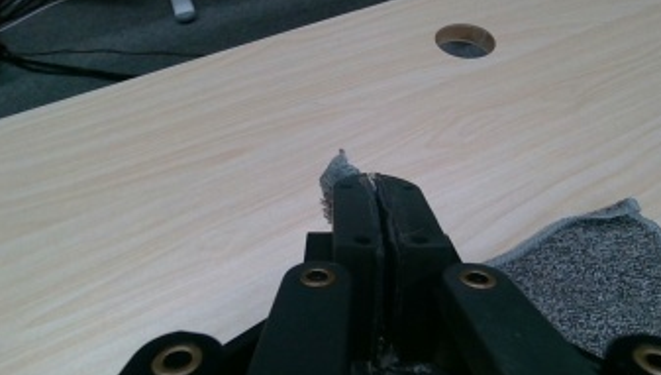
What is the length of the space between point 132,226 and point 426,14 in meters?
0.304

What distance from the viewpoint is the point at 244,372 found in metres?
0.067

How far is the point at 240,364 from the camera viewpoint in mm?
66

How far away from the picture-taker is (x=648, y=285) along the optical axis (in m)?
0.221

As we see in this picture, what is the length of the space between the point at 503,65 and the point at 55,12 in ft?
5.930

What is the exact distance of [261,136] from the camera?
0.298 meters

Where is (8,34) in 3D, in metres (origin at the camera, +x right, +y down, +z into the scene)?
(-1.140, -0.542, 1.521)

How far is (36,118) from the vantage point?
31.6 cm

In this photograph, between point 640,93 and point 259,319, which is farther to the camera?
point 640,93

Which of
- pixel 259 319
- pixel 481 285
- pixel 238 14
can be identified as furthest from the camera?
pixel 238 14

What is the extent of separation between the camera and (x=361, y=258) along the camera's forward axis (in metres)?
0.079

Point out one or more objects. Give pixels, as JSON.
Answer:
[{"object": "cloth", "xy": [340, 169]}]

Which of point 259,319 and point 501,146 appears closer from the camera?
point 259,319

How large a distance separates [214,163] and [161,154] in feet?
0.127

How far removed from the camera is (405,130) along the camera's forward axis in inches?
11.73

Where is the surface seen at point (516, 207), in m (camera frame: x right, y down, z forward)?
(0.113, 0.012, 0.256)

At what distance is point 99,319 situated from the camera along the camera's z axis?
221 millimetres
